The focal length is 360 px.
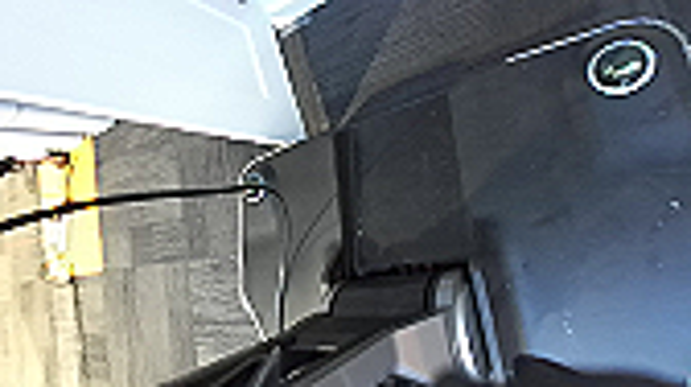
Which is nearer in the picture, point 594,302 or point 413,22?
point 594,302

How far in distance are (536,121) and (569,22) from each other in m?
0.359

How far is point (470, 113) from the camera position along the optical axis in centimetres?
46.2

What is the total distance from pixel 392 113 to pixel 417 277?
281 mm

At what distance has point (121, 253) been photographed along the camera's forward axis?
4.711 feet

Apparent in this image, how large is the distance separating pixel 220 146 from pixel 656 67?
1020 millimetres

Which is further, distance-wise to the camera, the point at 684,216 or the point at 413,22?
the point at 413,22

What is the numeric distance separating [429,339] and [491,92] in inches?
12.18

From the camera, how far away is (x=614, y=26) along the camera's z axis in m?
0.380

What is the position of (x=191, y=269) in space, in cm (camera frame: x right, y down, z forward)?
(-48.0, 24.2, 119.4)

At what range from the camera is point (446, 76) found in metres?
0.751

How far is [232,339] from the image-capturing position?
1092mm

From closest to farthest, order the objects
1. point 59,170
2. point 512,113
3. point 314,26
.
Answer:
point 512,113, point 314,26, point 59,170

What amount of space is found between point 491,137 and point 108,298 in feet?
5.321

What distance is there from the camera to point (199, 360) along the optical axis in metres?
1.172

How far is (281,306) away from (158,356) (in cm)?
96.6

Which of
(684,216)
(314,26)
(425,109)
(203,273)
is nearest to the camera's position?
(684,216)

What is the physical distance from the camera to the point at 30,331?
6.498ft

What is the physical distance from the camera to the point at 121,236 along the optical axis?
1436mm

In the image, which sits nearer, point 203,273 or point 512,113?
point 512,113

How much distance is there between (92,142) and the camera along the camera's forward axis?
5.190 ft

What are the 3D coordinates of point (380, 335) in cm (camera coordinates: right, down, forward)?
(3.7, 11.4, 29.6)

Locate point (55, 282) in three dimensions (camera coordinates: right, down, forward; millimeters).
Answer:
(-1388, 422, 1771)
